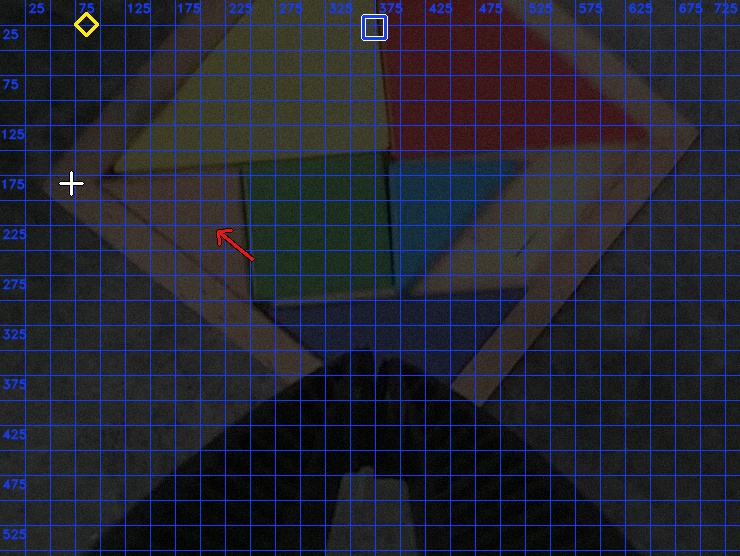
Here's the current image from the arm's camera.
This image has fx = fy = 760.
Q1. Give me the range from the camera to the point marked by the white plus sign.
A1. 19.4 cm

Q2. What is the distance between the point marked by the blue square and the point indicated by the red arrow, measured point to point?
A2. 6.6 cm

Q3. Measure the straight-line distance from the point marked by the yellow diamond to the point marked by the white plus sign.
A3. 4.2 cm

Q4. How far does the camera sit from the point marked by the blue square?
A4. 19.4 cm

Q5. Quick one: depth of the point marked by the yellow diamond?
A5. 19.9 cm

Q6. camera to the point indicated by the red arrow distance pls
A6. 19.5 cm

